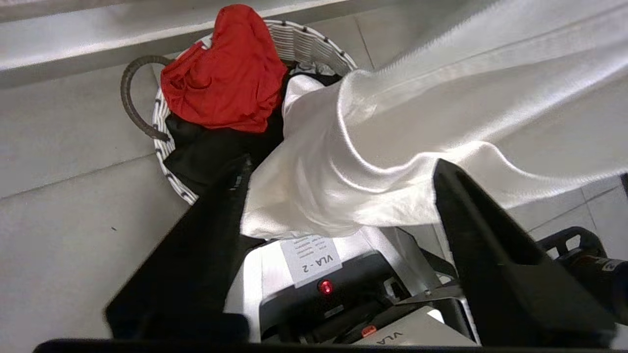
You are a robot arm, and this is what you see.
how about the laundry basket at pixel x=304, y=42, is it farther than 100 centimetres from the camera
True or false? false
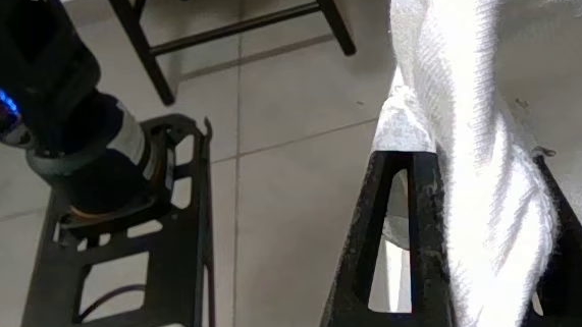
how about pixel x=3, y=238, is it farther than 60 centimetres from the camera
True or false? true
